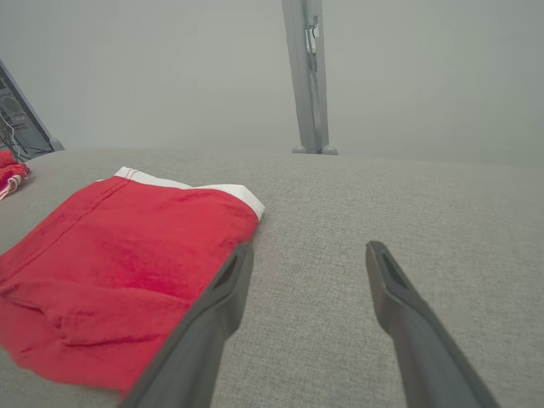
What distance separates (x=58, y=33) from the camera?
0.809 m

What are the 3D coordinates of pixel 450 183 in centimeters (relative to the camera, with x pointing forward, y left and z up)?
(28.7, -19.5, 2.3)

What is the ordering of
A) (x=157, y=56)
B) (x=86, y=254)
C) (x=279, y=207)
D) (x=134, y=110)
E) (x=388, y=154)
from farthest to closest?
1. (x=134, y=110)
2. (x=157, y=56)
3. (x=388, y=154)
4. (x=279, y=207)
5. (x=86, y=254)

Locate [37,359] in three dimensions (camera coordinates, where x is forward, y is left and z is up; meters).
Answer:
(0.154, 0.127, -0.084)

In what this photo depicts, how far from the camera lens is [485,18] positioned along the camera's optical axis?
16.96 inches

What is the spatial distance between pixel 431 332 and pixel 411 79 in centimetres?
59.0

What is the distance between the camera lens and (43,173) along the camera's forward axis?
49.3 cm

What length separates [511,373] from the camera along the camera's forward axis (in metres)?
0.131

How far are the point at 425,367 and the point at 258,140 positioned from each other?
0.736m

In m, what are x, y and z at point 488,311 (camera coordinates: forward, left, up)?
(0.161, -0.141, -0.070)

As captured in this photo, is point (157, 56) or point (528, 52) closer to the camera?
point (528, 52)

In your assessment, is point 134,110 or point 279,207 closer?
point 279,207

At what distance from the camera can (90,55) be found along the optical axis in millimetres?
813

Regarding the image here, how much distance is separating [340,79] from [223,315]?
0.612 m

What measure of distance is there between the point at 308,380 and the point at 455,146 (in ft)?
1.956

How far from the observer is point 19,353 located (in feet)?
0.522

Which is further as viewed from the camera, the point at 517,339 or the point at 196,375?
the point at 517,339

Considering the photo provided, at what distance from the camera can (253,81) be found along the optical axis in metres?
0.669

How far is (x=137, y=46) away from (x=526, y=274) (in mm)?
869

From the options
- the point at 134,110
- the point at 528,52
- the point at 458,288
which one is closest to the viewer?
the point at 458,288

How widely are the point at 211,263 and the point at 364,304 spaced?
0.366ft

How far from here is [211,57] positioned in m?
0.674

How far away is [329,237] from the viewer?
0.789ft
